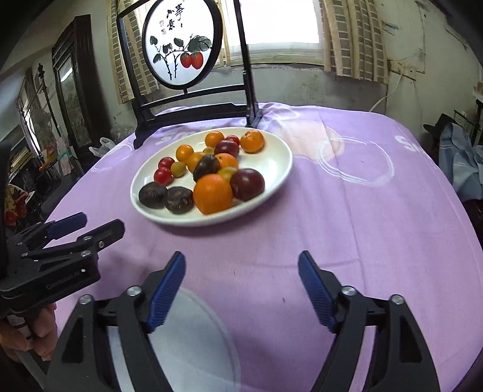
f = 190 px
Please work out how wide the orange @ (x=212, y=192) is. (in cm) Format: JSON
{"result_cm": 4.2}
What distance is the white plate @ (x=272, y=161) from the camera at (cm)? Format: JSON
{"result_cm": 29.1}
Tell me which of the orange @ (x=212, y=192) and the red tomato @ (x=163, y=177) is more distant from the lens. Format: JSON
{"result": "red tomato"}
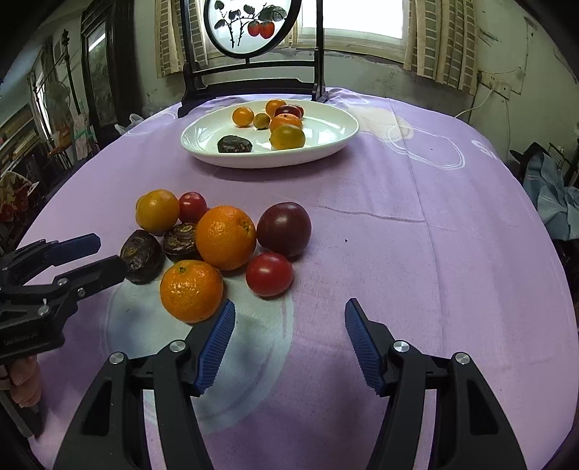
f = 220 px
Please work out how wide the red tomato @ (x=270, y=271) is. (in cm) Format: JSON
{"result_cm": 3.0}
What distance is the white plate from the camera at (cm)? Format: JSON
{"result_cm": 31.4}
